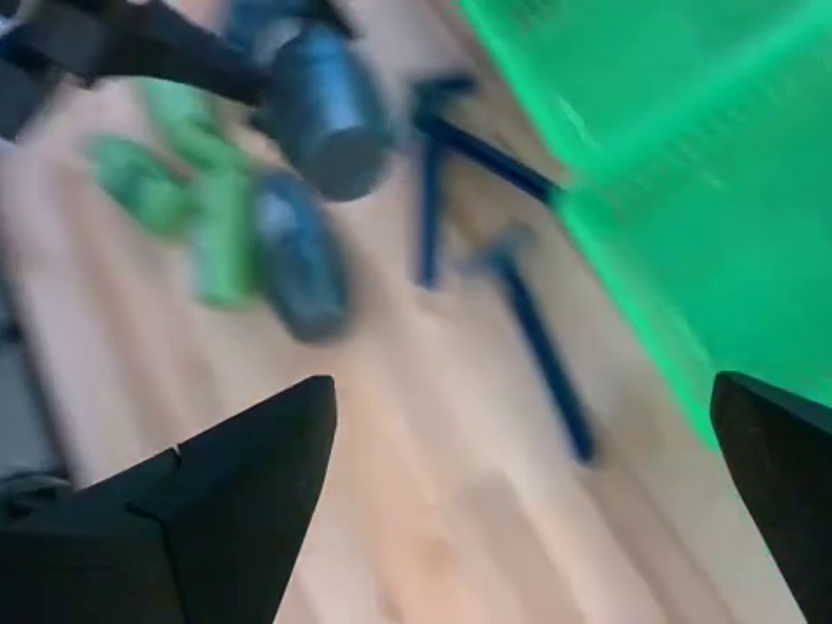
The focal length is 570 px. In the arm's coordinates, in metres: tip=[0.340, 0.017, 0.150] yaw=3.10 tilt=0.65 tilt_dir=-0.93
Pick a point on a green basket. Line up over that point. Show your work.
Green basket: at (808, 231)
Where the gripper would land: (664, 395)
Gap right in the picture ≈ 0.060 m
Gap up in the picture ≈ 0.067 m
Picture right, in the arm's axes = (cos(yaw), sin(yaw)) = (cos(3.10), sin(3.10)) = (-0.999, 0.042)
Picture up, in the arm's axes = (-sin(yaw), cos(yaw)) = (-0.042, -0.999)
Move = gap right × picture right + gap up × picture up = 0.060 × (-0.999, 0.042) + 0.067 × (-0.042, -0.999) = (-0.063, -0.064) m
Target = tip + move = (0.340, 0.017) + (-0.063, -0.064) = (0.277, -0.047) m
Distance to move = √((-0.063)² + (-0.064)²) = 0.090 m
Lined up already (within 0.02 m)? 0.090 ≥ 0.02, so no
